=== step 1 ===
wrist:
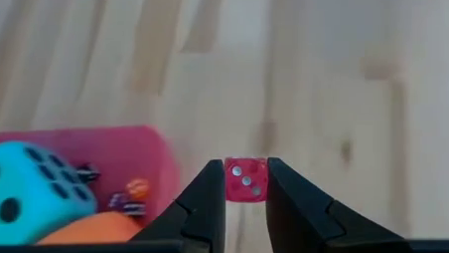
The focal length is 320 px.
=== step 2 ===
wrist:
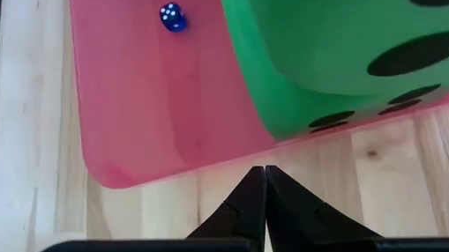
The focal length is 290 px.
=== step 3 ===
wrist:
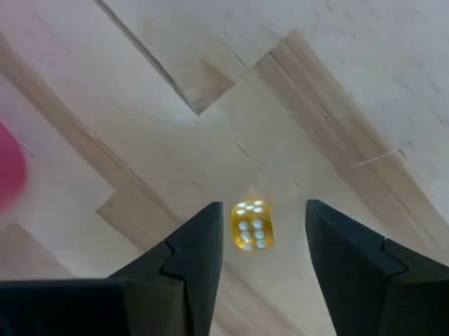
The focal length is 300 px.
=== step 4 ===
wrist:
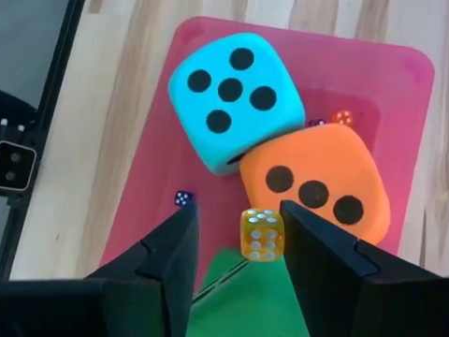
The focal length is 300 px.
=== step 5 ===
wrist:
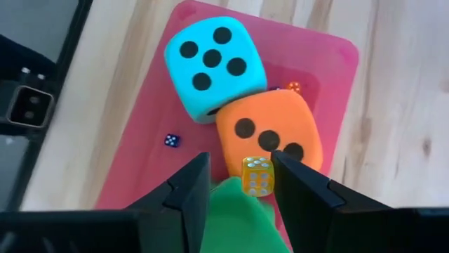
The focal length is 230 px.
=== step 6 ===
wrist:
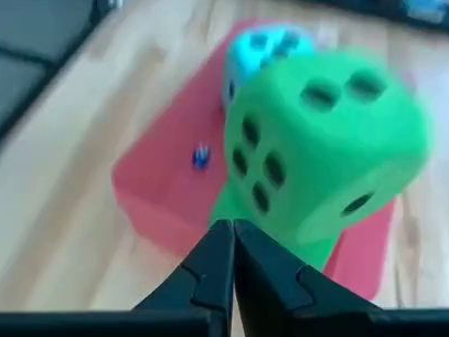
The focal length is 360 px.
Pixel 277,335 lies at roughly 6.4cm from the camera.
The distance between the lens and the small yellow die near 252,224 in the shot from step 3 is 10.9cm.
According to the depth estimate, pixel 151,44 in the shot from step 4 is 31.5cm from the camera.
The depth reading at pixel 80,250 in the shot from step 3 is 13.1cm.
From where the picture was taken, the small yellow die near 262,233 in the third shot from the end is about 9.8cm away.
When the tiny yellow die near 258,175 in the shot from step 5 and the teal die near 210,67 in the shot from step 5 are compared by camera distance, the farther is the teal die.
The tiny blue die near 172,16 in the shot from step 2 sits 19.3cm from the camera.
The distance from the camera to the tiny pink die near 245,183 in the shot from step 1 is 10.2cm.
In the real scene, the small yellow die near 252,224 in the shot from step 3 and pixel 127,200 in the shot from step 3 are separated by 5.0cm, point to point.
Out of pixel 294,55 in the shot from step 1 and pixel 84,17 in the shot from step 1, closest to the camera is pixel 294,55 in the shot from step 1.
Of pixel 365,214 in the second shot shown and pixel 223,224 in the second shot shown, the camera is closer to pixel 223,224 in the second shot shown.
